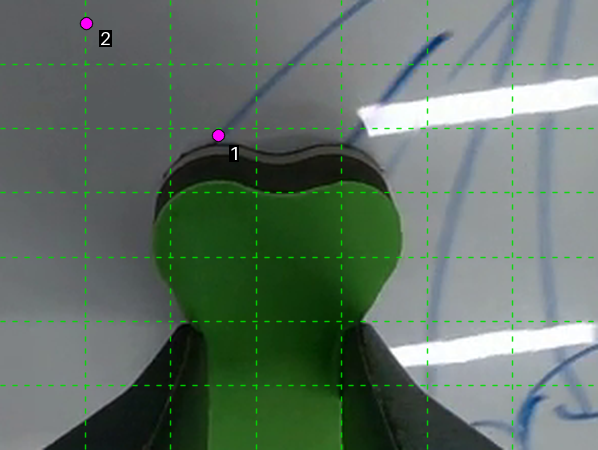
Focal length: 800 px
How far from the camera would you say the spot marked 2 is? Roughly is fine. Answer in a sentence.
I'd say 5 in.
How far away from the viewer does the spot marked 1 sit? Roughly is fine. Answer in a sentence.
The depth is 5 in.
